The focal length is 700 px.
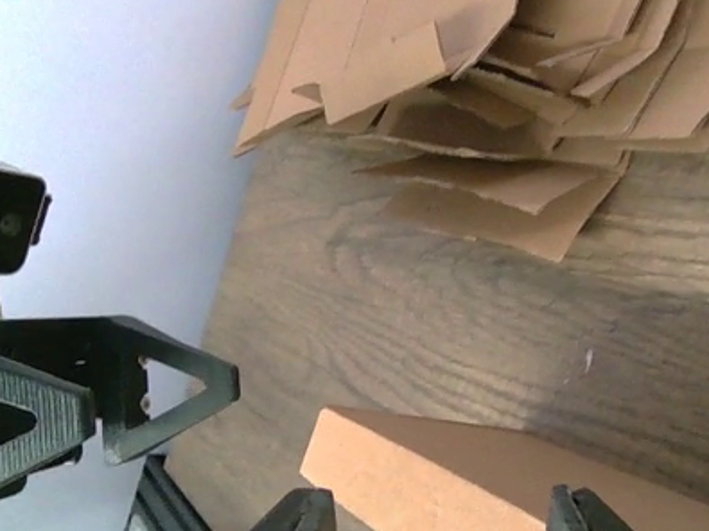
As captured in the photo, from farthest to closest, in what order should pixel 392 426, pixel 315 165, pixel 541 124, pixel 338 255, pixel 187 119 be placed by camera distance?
pixel 187 119
pixel 315 165
pixel 338 255
pixel 541 124
pixel 392 426

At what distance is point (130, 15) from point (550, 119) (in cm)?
53.9

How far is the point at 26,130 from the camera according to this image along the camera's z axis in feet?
2.39

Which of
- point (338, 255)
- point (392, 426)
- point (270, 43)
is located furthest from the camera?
point (270, 43)

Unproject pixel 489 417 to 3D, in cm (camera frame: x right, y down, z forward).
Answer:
(7.9, 8.9, 40.2)

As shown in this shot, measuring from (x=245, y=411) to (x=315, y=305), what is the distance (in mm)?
137

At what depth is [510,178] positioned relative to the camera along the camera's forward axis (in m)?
0.38

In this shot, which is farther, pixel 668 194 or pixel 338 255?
pixel 338 255

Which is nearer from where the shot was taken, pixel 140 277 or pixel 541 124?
pixel 541 124

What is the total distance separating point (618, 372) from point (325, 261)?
312 millimetres

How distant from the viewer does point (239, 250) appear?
0.76 m

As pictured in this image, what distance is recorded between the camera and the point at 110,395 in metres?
0.32

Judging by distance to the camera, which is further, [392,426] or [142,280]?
[142,280]

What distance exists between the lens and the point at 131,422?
12.48 inches

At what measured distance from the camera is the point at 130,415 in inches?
12.50

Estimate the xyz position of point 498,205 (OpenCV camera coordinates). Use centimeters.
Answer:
(8.3, -3.4, 39.7)

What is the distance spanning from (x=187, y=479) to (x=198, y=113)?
39.7 centimetres

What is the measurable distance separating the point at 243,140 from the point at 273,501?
314 mm

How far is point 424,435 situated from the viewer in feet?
0.94

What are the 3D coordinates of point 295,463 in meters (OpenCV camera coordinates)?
(-0.046, 0.158, 0.564)

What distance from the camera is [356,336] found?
534 mm

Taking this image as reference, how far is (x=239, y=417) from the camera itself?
0.67m

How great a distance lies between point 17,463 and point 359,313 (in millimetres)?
339
